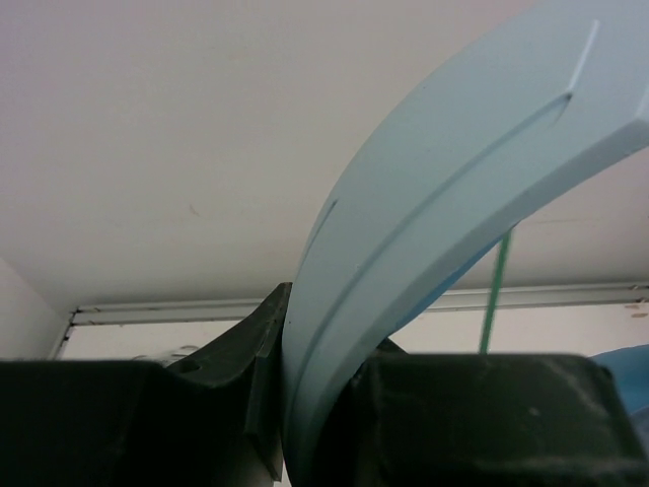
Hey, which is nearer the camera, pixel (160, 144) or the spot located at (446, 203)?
The spot located at (446, 203)

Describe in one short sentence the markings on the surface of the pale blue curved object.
It has thin grooves or raised lines running along its length.

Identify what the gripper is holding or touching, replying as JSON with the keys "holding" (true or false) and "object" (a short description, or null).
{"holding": true, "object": "pale blue curved object"}

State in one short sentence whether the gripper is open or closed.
The gripper is closed on an object between its dark fingers.

